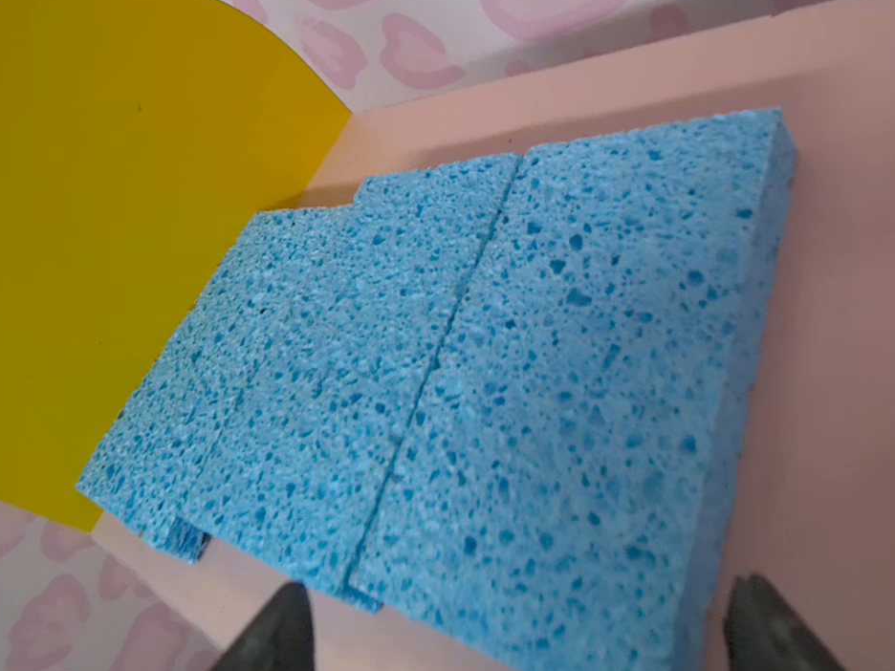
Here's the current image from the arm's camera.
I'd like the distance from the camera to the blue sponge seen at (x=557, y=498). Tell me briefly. Estimated at 127mm.
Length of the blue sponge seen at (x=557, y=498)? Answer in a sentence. I make the blue sponge seen at (x=557, y=498) about 118mm.
